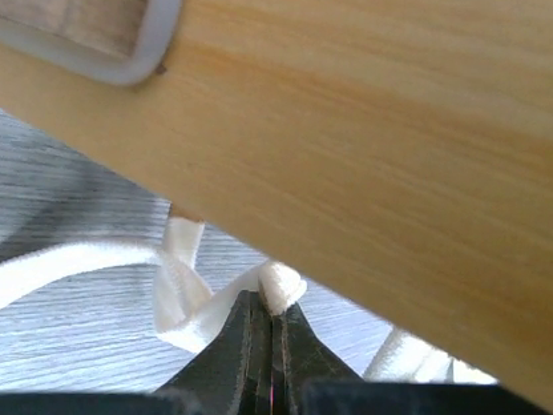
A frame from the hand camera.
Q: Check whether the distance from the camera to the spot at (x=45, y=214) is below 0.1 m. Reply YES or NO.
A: NO
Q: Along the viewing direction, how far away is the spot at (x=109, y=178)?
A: I'd estimate 0.160 m.
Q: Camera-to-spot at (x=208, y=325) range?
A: I'd say 0.147 m.
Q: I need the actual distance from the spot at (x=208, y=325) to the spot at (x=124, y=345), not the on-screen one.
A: Estimated: 0.059 m.
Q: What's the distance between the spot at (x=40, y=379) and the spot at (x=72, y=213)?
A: They're about 0.058 m apart.
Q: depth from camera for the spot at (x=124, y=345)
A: 0.190 m.
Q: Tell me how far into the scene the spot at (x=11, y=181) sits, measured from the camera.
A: I'd estimate 0.137 m.
